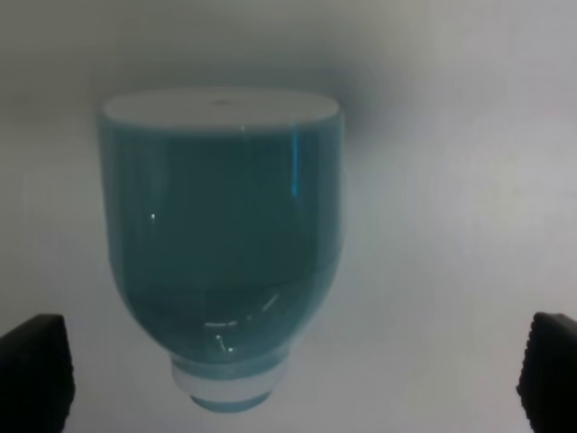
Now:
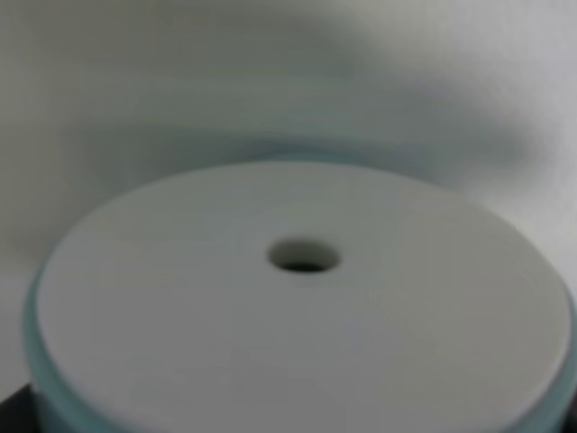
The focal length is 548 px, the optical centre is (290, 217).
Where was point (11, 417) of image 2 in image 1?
on the gripper
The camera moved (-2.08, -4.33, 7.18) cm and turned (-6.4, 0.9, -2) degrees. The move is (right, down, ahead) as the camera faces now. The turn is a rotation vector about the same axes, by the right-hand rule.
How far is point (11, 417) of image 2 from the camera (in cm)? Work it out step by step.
In image 1: it moves with the camera, so can't triangulate
Depth ≈ 7.7 cm
